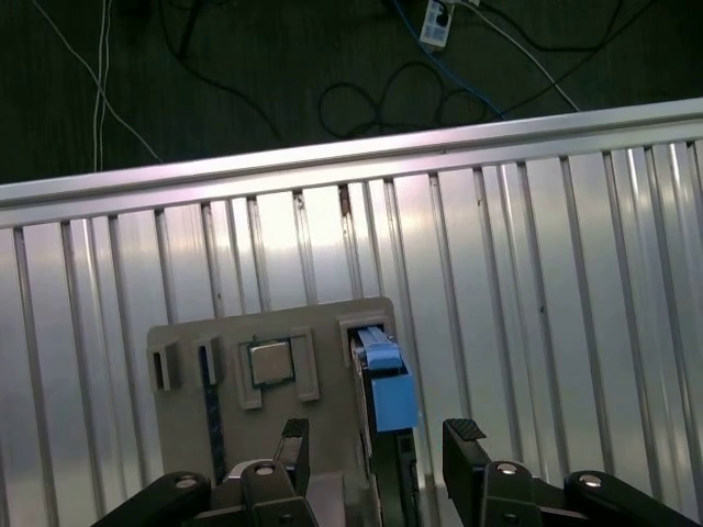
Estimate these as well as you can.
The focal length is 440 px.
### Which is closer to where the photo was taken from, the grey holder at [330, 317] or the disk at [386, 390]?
The disk

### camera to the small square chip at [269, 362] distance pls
35.5 cm

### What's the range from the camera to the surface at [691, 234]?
39.1 cm

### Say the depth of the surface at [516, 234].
38.6 cm

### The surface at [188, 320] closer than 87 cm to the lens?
Yes

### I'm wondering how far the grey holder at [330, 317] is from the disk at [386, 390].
15.7 cm

